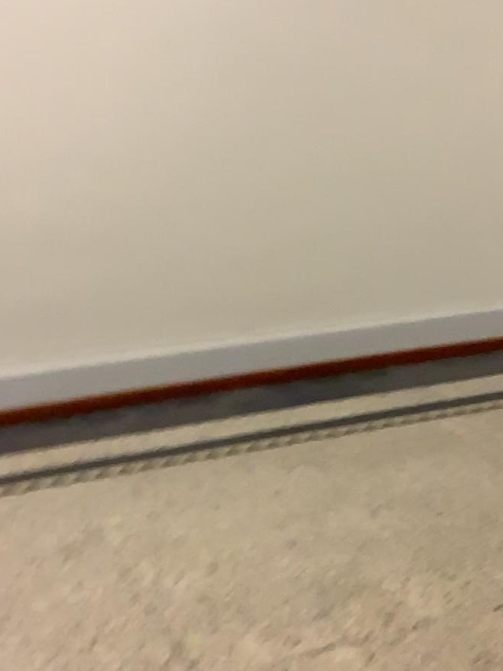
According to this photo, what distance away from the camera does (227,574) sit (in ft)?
11.2

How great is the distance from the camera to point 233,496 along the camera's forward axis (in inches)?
158

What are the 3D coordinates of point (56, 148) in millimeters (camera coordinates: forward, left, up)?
(4730, 755, 726)

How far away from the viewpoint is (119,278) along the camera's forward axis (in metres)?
4.94

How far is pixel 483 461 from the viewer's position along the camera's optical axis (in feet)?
13.9

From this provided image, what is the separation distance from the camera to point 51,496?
408 centimetres

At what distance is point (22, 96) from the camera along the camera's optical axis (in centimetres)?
464

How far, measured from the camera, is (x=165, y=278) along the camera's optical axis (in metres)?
5.00

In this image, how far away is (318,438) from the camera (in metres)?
4.54

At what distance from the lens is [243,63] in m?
4.93
